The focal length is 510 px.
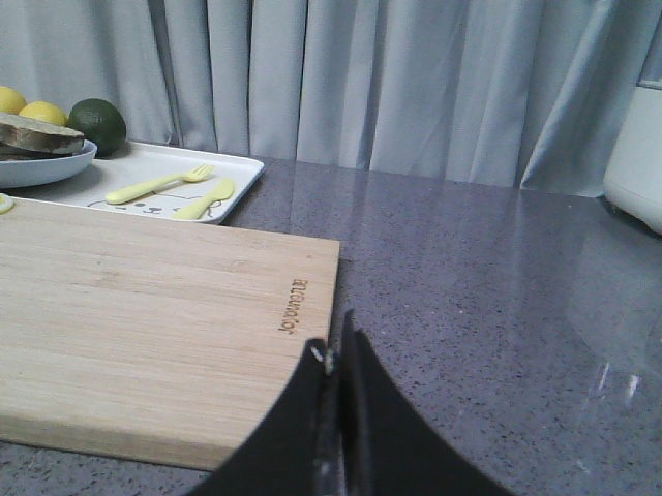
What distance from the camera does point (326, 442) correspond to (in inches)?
2.94

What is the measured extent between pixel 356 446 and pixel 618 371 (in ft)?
1.02

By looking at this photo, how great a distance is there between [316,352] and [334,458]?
0.073 ft

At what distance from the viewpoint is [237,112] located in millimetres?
758

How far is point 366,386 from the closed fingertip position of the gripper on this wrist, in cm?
2.9

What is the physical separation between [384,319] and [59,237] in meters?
0.24

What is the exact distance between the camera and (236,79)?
74.1 cm

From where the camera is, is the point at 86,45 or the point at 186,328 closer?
the point at 186,328

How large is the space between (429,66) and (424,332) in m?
0.48

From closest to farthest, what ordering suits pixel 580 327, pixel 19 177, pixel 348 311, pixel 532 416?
pixel 532 416
pixel 348 311
pixel 580 327
pixel 19 177

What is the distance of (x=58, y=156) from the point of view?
51.1 centimetres

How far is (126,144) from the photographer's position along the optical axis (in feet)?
2.25

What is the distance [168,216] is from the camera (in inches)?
18.77

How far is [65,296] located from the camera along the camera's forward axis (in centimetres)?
29.9

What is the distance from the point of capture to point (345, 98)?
2.458 ft

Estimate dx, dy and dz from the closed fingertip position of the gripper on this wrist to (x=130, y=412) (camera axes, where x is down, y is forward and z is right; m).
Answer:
(0.043, 0.102, -0.087)

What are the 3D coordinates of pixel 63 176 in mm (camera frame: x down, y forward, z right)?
(-57, 491, -253)

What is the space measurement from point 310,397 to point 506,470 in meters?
0.19

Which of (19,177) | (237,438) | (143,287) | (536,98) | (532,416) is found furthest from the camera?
(536,98)

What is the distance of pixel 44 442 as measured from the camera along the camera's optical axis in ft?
0.70

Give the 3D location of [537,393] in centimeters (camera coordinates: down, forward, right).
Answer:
(8.9, 29.1, 11.9)

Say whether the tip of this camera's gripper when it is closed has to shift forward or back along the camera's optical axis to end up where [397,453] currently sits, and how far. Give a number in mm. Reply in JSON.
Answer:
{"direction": "back", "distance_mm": 47}

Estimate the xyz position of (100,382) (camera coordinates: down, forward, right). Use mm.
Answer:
(67, 233, -103)

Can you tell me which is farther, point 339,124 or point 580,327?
point 339,124

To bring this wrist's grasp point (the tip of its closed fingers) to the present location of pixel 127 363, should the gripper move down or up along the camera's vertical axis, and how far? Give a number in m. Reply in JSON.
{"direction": "down", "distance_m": 0.029}

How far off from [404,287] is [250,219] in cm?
18.2
